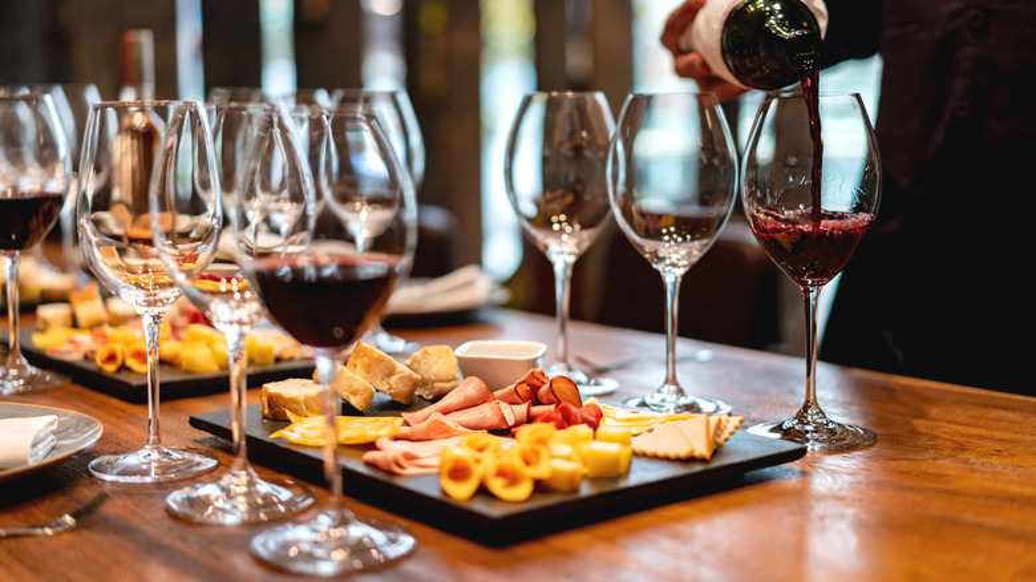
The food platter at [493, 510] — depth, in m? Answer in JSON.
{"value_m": 0.840}
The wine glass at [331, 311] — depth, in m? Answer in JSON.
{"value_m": 0.838}
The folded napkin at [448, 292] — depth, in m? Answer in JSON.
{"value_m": 1.565}
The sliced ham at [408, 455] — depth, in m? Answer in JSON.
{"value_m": 0.921}
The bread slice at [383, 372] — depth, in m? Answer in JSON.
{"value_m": 1.069}
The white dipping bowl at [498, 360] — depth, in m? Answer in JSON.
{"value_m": 1.120}
